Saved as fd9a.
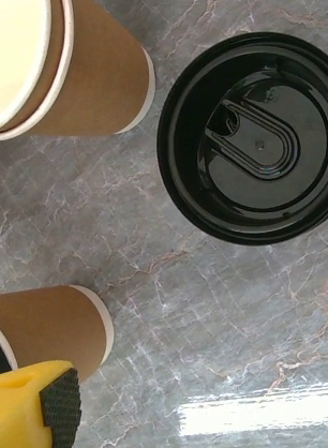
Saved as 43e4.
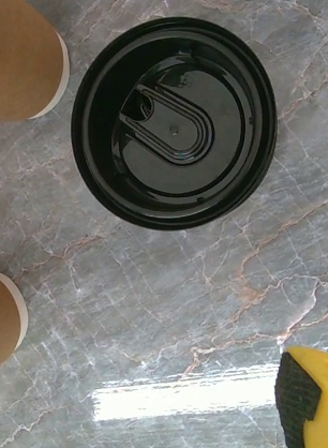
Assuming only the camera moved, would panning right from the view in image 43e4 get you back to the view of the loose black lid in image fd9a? No.
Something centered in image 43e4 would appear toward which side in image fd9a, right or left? Right.
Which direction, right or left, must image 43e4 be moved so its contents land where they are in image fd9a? Right.
